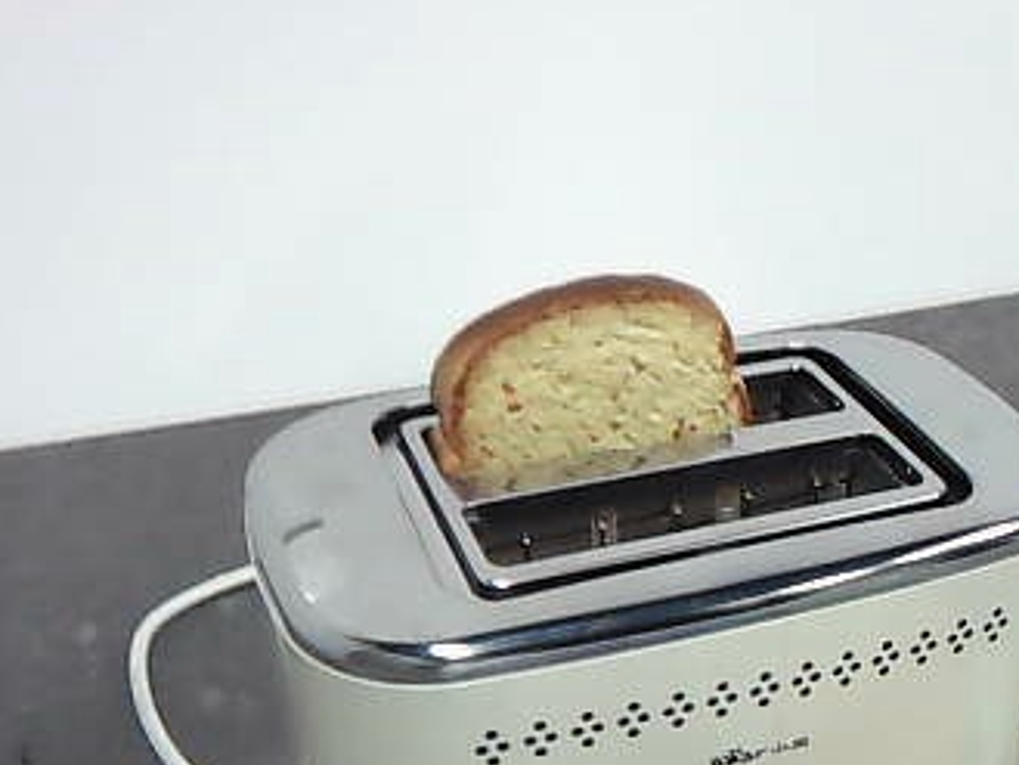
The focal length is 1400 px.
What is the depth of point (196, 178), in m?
0.775
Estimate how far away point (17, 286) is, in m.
0.770
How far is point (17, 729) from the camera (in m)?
0.615
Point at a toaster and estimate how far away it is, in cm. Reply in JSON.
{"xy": [778, 630], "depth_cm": 39.3}
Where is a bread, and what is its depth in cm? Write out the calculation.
Position in the image: (593, 373)
Edge pixels: (442, 412), (731, 343)
Size in the image = √((731 − 442)² + (412 − 343)²) = 297 px
Physical size ≈ 9.8 cm
Depth = focal length × physical size / size in the image = 1400 × 9.8 / 297 = 46.2 cm
